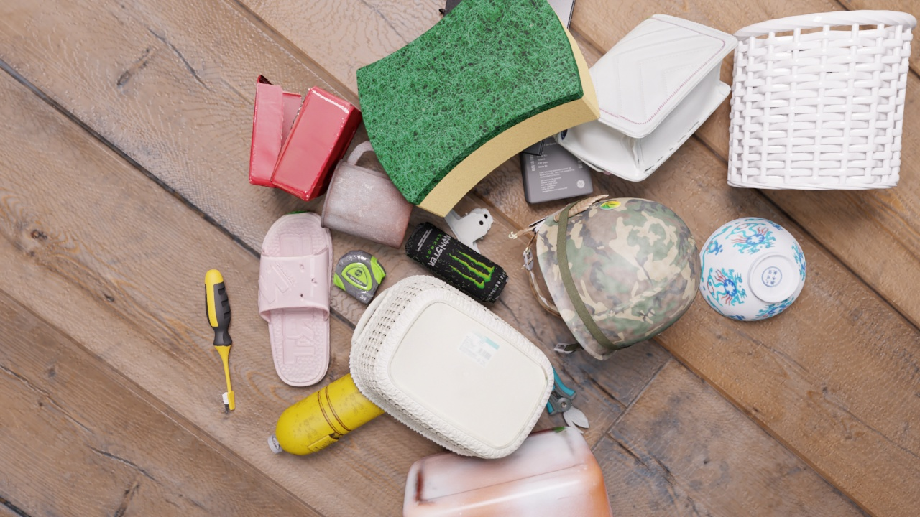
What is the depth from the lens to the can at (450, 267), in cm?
86.1
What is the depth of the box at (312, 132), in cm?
79.1
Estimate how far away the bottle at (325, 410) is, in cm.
88.2
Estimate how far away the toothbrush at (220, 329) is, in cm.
88.5
